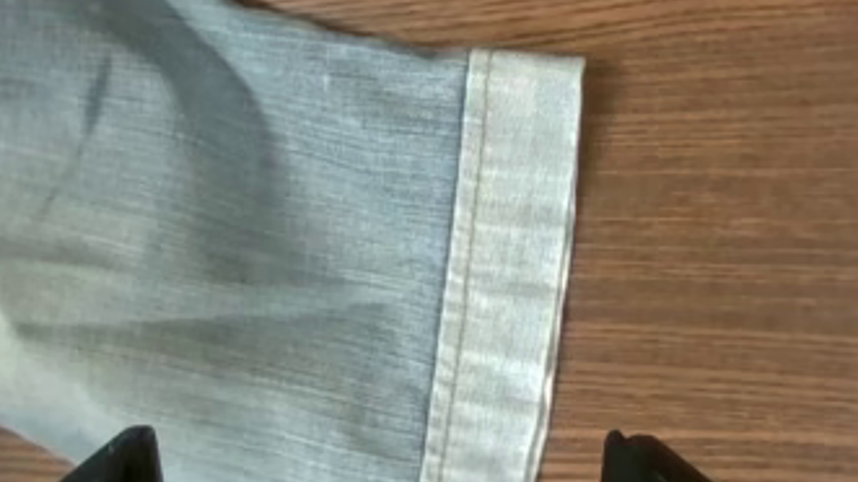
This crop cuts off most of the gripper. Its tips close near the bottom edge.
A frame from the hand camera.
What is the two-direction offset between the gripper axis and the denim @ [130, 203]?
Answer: Left by 98 mm / down by 67 mm
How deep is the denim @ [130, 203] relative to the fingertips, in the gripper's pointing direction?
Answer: 196 mm
